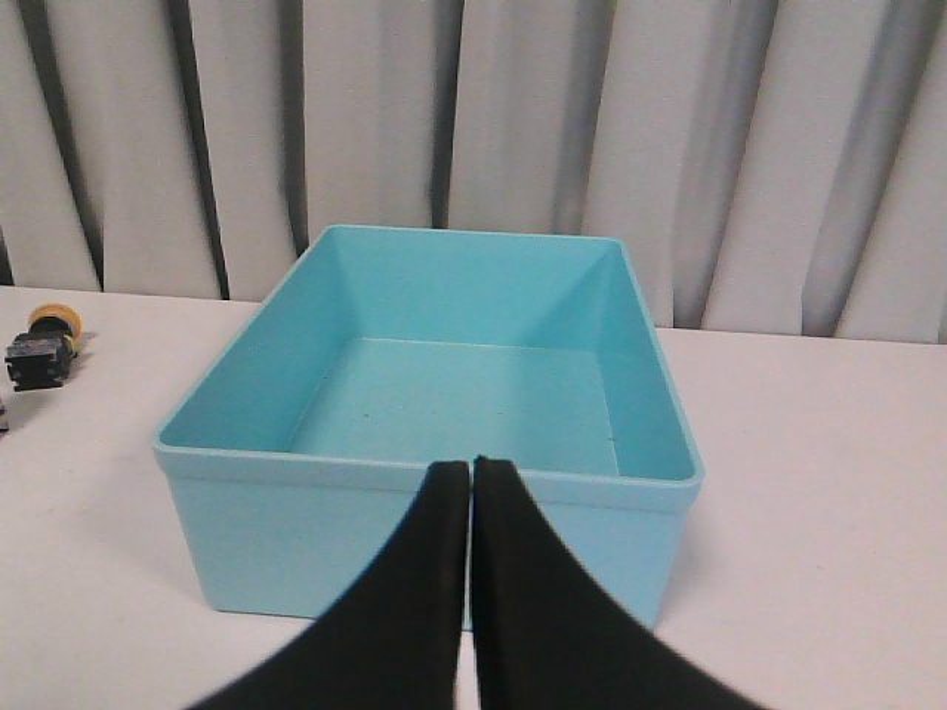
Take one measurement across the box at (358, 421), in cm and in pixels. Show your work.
True size ≈ 23.8 cm
Opposite edges: (170, 417), (687, 428)
Size in the image = sqrt((687 - 170)^2 + (428 - 417)^2) = 517 px
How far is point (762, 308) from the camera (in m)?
0.654
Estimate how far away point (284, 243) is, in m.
0.671
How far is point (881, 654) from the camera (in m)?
0.366
